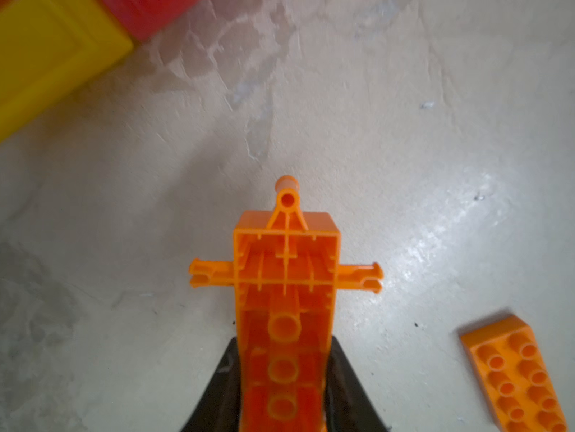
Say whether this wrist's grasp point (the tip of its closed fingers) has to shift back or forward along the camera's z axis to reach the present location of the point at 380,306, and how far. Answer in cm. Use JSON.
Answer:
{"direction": "forward", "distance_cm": 4.8}

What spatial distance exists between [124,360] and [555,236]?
0.867ft

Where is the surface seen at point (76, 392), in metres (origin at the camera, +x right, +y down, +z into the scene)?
(-0.151, 0.118, 0.172)

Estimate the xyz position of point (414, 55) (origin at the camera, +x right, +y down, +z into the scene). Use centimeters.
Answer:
(6.1, -7.3, 11.7)

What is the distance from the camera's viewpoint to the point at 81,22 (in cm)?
8.7

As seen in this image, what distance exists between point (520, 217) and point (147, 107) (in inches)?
8.11

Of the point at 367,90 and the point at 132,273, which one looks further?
the point at 132,273

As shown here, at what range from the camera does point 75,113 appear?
0.132m

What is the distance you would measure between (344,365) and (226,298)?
93 mm

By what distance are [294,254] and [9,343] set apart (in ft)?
0.756

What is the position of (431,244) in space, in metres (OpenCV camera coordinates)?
(0.078, 0.015, 0.135)

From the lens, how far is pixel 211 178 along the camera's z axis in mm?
134

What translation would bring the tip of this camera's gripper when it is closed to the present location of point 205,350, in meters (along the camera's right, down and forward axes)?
(-0.050, 0.033, 0.061)

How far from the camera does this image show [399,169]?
128 millimetres

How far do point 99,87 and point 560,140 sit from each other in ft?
0.786

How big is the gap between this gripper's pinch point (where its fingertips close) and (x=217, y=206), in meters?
0.077

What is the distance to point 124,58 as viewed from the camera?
12.4 cm

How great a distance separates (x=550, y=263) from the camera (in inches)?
5.23

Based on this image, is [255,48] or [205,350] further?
[205,350]

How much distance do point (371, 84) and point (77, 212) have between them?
0.598ft

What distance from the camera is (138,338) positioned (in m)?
0.159

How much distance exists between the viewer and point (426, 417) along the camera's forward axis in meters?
0.157

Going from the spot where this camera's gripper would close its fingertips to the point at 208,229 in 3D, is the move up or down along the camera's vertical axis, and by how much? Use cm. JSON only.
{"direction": "up", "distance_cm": 4.1}

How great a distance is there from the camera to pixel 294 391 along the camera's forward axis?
7.7 cm
